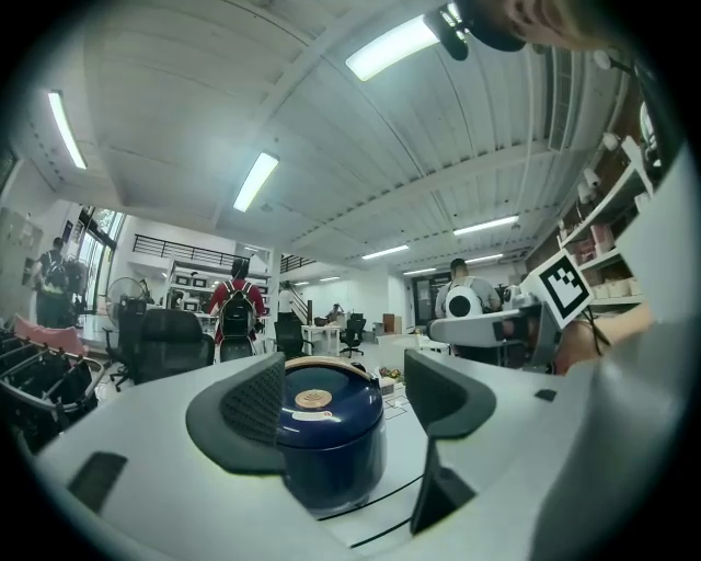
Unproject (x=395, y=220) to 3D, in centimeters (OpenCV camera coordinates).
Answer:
(94.8, -109.7, 319.1)

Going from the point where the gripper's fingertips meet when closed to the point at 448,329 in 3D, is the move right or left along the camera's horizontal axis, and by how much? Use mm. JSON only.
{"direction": "right", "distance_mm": 96}

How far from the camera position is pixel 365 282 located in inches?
216.95

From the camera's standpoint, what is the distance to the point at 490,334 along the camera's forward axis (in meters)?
0.121

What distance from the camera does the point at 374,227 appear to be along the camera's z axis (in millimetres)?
3465

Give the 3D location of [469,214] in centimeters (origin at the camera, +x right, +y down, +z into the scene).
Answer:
(240.5, -121.5, 277.3)

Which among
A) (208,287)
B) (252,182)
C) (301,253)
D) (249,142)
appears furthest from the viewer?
(301,253)

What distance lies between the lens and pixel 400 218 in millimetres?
3098

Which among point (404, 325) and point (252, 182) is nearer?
point (252, 182)

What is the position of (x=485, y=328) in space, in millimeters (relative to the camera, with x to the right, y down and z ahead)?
(129, 51, 126)

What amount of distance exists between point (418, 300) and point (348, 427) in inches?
230.00

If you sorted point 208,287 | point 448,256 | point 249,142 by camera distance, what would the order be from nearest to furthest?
1. point 249,142
2. point 208,287
3. point 448,256

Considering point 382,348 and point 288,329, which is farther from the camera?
point 288,329

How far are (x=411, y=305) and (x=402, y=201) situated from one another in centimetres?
426.1

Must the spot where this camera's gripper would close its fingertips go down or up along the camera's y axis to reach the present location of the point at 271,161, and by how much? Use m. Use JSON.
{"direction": "up", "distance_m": 1.137}

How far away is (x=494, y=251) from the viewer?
13.532ft

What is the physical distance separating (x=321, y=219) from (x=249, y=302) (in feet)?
7.271

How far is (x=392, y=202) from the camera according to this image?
235.4cm

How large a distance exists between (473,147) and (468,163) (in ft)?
0.785

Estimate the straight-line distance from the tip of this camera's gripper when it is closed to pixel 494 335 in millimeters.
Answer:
127

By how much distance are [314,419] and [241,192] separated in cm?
228.3

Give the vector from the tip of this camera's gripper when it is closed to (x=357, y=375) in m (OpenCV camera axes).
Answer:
(0.009, 0.148, 0.190)

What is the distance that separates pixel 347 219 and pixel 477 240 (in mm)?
3702

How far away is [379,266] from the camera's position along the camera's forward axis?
5.311m

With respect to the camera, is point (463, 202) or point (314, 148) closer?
point (314, 148)

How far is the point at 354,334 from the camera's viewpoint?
12.451 feet

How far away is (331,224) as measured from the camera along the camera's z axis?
124.82 inches
